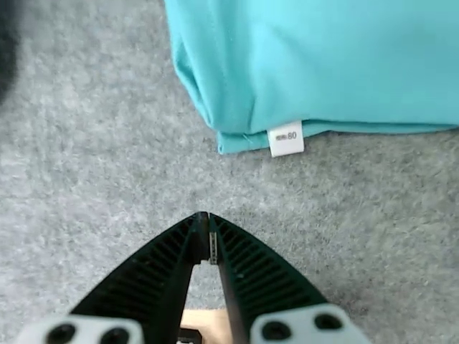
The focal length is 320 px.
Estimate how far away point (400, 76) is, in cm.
13.0
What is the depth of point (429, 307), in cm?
19.6
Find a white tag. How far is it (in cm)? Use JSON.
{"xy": [286, 140], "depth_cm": 14.1}
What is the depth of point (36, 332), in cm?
7.0
